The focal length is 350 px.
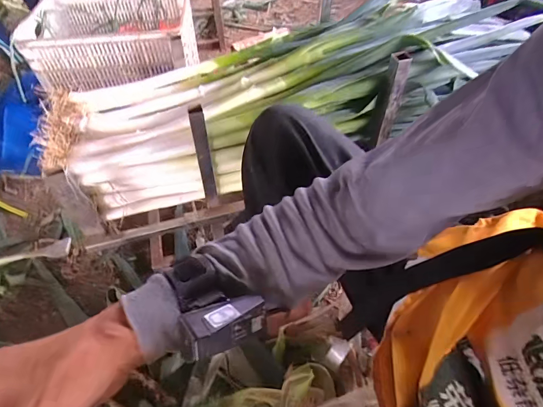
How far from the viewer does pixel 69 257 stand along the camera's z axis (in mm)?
872

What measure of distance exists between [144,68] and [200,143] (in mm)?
722

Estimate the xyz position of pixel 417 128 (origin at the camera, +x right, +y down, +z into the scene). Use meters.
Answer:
(0.125, -0.065, 0.301)

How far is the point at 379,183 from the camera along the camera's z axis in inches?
11.94

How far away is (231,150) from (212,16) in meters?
1.600

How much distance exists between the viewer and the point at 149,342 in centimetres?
25.8

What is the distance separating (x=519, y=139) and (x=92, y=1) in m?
1.512

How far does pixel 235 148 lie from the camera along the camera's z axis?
0.660 metres

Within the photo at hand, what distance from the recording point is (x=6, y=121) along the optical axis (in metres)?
1.074

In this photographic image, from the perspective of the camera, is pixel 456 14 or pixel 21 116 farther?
pixel 21 116

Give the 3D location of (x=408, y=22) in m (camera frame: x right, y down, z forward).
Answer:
(0.280, -0.372, 0.713)

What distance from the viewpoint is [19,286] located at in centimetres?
82.5

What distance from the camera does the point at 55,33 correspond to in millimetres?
1307

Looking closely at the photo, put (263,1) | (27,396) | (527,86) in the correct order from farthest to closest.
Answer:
(263,1) → (527,86) → (27,396)

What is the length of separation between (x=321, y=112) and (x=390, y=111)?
0.401 feet

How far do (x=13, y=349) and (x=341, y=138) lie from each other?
1.464ft

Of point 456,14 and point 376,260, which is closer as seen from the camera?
point 376,260

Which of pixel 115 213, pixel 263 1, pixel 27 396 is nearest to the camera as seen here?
pixel 27 396

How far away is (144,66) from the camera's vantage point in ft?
3.760

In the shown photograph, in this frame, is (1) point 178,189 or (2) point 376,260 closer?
(2) point 376,260

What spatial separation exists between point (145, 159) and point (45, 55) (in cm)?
75.5

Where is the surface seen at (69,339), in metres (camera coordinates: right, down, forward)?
(-0.138, 0.093, 0.233)

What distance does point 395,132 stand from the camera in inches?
28.11
